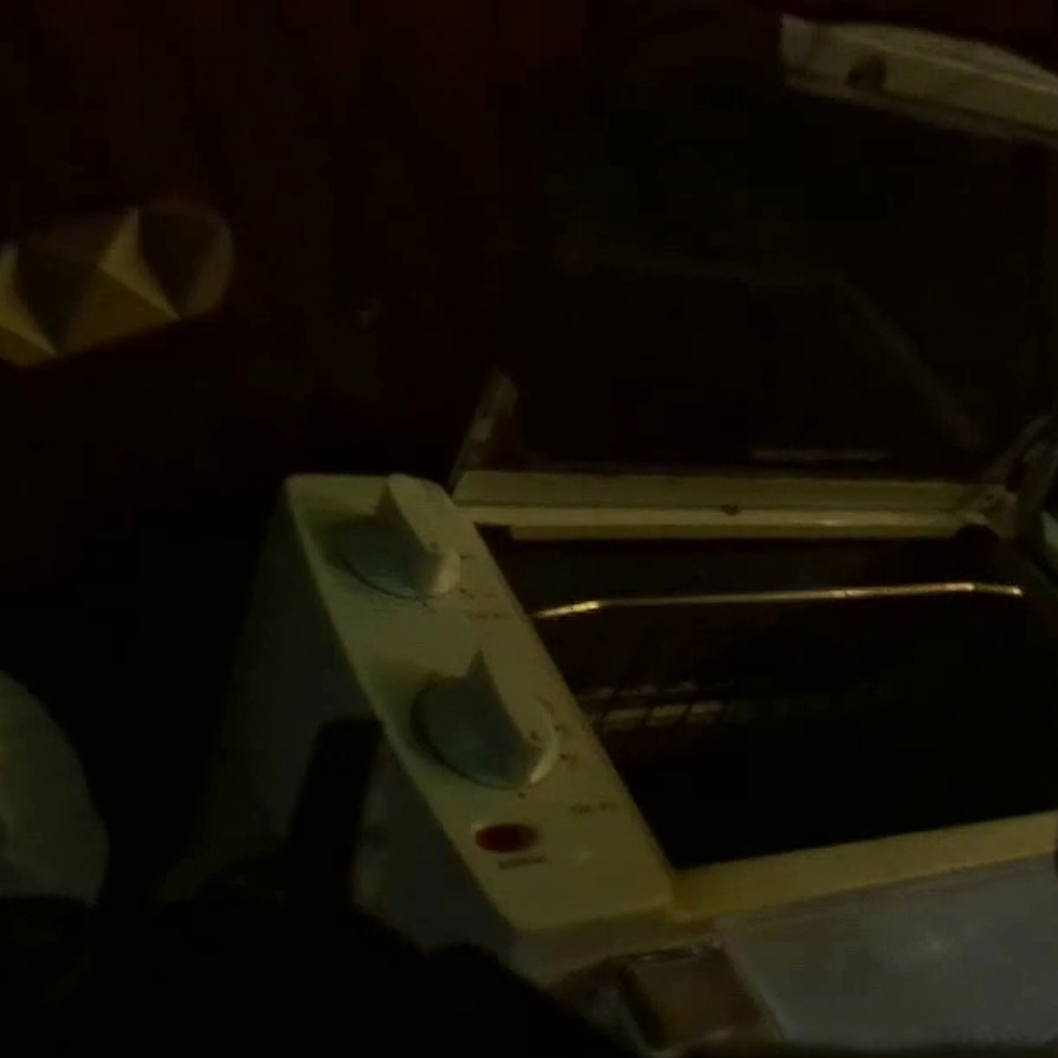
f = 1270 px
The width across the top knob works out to 3.5 cm.
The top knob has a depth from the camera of 38.6 cm.
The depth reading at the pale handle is 38.4 cm.
